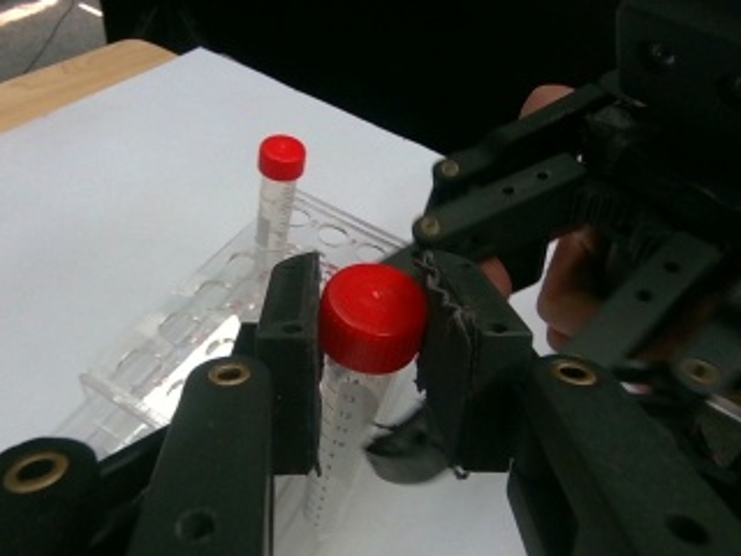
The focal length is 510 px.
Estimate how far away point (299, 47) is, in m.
1.156
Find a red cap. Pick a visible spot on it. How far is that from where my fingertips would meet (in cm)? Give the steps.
Where the fingertips would meet: at (367, 313), depth: about 11.4 cm
Red cap: at (281, 149), depth: about 22.0 cm
Ahead = object depth - fingertip depth = 22.0 - 11.4 = 10.6 cm
Right of the fingertips: about -2.8 cm
Down from the fingertips: about -6.4 cm
Distance = sqrt(ahead^2 + right^2 + down^2) = sqrt(10.6^2 + (-2.8)^2 + (-6.4)^2) = 12.7 cm
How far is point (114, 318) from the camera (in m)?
0.296
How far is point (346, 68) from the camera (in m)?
1.085
